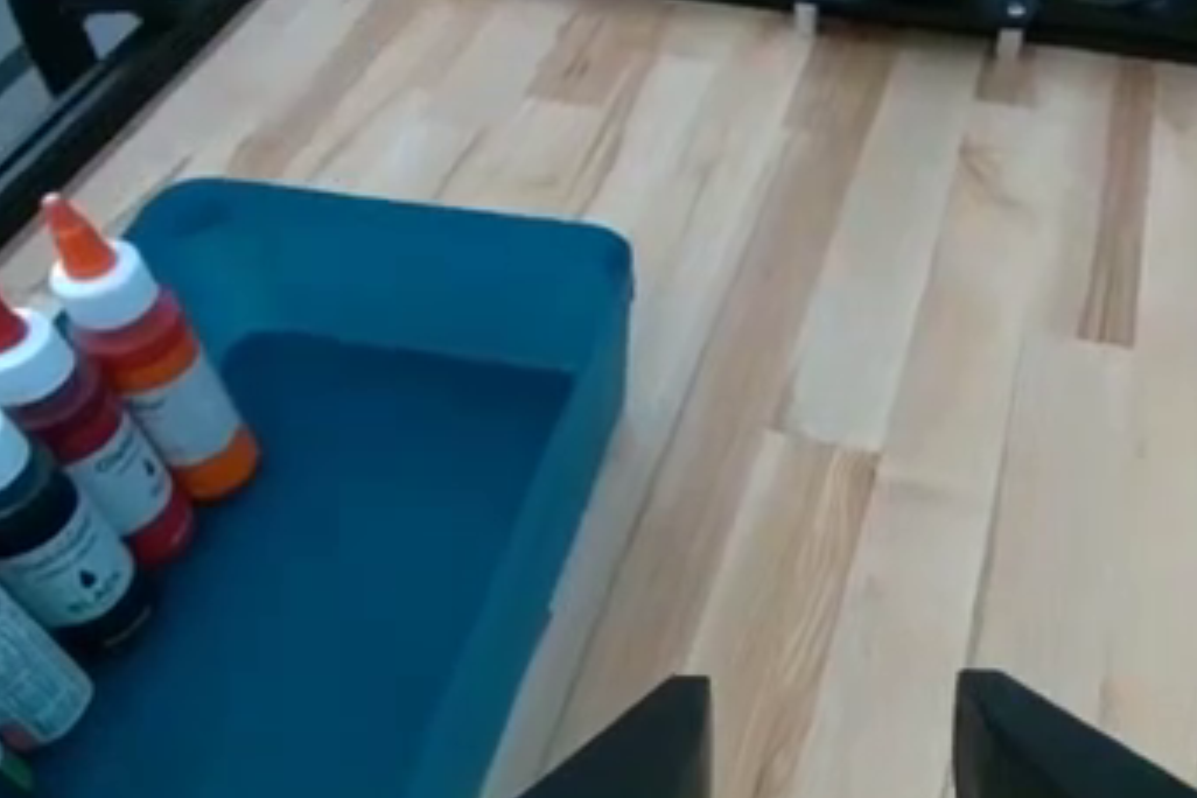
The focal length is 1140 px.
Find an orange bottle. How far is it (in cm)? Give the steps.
Pixel: (127, 323)
Opposite edges: (44, 213), (245, 482)
Span in the image = √((245 − 44)² + (482 − 213)²) = 336 px
Physical span ≈ 11.3 cm
Depth = focal length × physical span ÷ span in the image = 1140 × 11.3 ÷ 336 = 38.3 cm
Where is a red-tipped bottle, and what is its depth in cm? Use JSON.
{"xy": [19, 362], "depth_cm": 32.4}
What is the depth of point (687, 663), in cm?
37.3
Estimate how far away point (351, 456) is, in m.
0.429
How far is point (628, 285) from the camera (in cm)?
38.7
